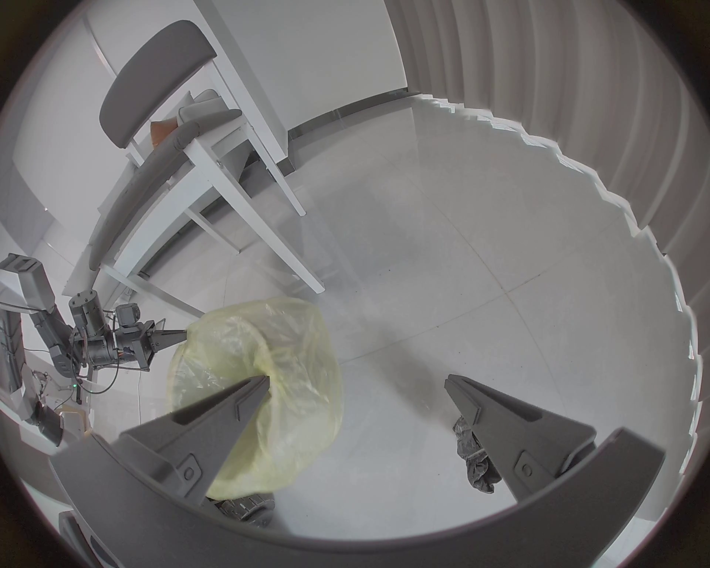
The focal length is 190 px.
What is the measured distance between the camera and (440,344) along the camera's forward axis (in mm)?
355

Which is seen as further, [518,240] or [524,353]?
[518,240]

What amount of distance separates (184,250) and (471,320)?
5.247 feet

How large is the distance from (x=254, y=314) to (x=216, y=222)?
1.173 metres

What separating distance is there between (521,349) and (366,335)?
1.072ft

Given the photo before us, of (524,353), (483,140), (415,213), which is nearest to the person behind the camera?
(524,353)

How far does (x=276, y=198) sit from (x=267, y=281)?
0.520m

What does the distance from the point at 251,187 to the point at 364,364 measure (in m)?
1.279

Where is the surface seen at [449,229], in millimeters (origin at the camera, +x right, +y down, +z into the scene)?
(258, -150, 473)

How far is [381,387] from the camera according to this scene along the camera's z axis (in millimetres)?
351

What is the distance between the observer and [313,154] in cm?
101.9

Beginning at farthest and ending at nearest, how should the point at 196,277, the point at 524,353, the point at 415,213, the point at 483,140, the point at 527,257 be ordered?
the point at 196,277
the point at 483,140
the point at 415,213
the point at 527,257
the point at 524,353

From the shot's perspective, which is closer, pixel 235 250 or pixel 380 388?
pixel 380 388

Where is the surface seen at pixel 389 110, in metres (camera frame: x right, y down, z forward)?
(0.269, -1.325, 1.128)

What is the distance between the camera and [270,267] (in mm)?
626

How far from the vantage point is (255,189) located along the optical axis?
3.414 ft

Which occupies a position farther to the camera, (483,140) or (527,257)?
(483,140)

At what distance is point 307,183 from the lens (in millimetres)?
837

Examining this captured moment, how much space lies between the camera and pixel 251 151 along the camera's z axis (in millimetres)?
1255

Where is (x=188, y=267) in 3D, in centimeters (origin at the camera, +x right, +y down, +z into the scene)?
(-94.7, -9.8, 88.8)

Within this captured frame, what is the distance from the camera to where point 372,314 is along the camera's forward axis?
1.417 ft

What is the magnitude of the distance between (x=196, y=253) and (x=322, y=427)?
3.990 feet

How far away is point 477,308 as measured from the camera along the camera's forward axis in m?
0.361
